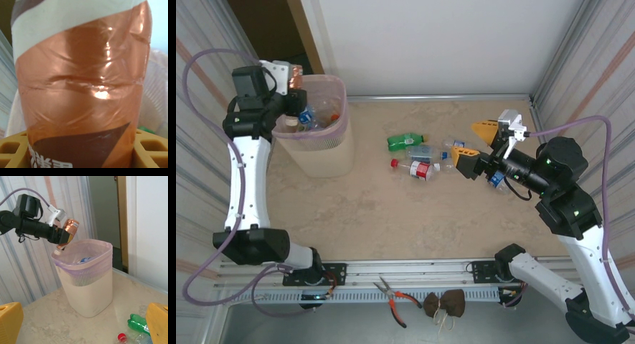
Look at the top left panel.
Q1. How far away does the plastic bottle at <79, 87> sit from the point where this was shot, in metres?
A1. That's 0.049 metres.

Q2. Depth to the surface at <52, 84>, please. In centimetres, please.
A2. Looks like 5.0 centimetres.

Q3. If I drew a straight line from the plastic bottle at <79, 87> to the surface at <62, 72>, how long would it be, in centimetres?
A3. Just about 0.8 centimetres.

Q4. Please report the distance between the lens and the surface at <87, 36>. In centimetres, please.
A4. Its depth is about 4.8 centimetres.

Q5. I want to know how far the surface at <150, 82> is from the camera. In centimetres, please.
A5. 22.9 centimetres, roughly.

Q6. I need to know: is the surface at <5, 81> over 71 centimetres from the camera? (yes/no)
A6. No

